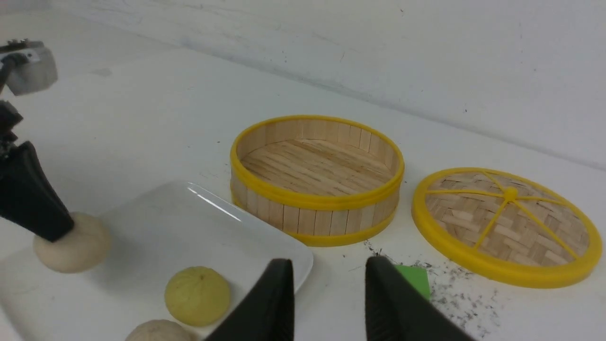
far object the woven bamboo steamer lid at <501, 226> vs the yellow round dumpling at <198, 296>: the woven bamboo steamer lid
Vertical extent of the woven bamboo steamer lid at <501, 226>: 4.1 centimeters
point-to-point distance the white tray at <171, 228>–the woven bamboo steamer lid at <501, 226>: 37.7 centimeters
